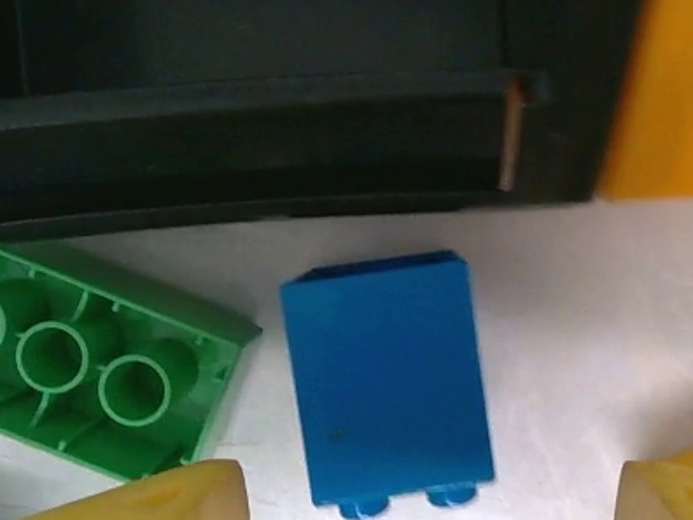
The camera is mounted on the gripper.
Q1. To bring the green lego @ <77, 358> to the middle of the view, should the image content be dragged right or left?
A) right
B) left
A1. A)

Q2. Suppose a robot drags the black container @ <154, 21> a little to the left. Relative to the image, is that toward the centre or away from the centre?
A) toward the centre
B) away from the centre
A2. B)

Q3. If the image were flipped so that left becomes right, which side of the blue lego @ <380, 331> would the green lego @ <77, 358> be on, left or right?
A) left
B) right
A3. B)

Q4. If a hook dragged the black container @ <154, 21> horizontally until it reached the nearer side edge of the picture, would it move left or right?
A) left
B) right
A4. A)

